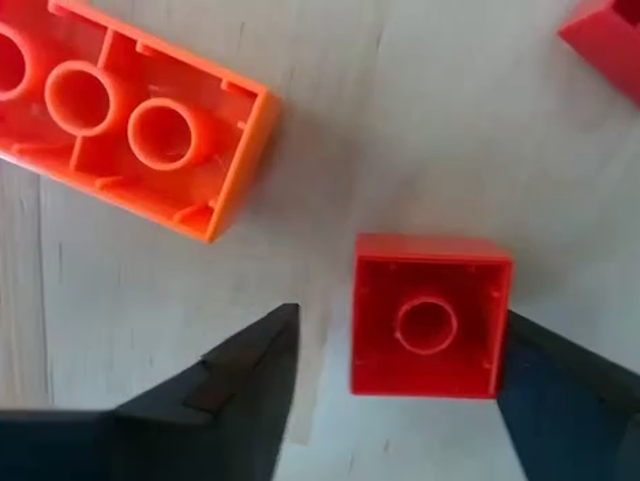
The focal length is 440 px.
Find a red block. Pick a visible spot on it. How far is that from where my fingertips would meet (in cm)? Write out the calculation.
Where the fingertips would meet: pixel (398, 327), depth ≈ 11.0 cm
Red block: pixel (431, 280), depth ≈ 9.9 cm
Ahead = object depth - fingertip depth = 9.9 - 11.0 = -1.1 cm
Right of the fingertips ≈ 0.7 cm
Down from the fingertips ≈ -1.2 cm
Total distance = sqrt(ahead^2 + right^2 + down^2) = sqrt((-1.1)^2 + 0.7^2 + (-1.2)^2) = 1.8 cm
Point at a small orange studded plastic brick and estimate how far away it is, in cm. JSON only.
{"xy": [52, 86], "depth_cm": 8.2}
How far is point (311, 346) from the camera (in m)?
0.12
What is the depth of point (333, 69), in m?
0.10
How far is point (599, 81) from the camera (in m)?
0.10
